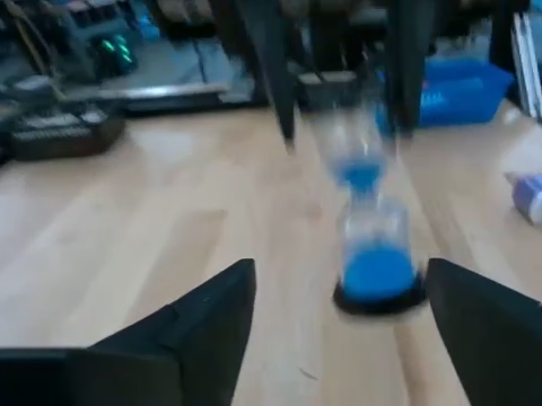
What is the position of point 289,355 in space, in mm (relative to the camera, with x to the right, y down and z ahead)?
(12, 94, 223)

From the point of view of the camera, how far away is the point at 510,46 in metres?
0.491

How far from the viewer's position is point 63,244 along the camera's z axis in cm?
35.9

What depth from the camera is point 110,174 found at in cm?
47.3

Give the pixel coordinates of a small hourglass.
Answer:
[368,244]

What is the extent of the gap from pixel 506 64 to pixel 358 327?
0.486 meters

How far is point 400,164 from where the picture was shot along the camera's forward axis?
1.297 ft

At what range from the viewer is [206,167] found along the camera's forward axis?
45.3cm

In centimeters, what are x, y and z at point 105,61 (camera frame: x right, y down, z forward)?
(-188.5, -162.6, 438.5)

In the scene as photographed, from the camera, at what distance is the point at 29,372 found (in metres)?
0.038

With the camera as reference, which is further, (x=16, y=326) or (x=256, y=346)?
(x=16, y=326)

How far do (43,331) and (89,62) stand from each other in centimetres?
472.0

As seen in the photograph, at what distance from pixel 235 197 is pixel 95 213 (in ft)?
0.480

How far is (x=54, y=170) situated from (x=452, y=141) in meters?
0.505

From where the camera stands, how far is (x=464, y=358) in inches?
3.21

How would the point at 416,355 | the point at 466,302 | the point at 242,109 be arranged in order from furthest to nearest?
the point at 242,109 → the point at 416,355 → the point at 466,302

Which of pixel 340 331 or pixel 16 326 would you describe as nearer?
pixel 340 331

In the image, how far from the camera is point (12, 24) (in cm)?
377.6
